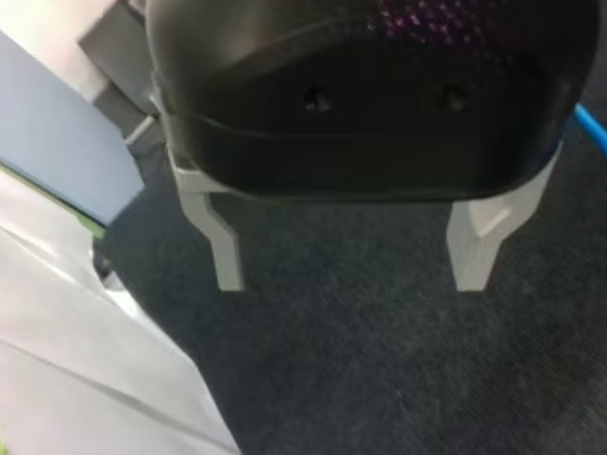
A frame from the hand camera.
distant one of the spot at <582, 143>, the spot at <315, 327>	The spot at <315, 327>
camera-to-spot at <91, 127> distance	50 inches
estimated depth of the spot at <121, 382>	22 inches
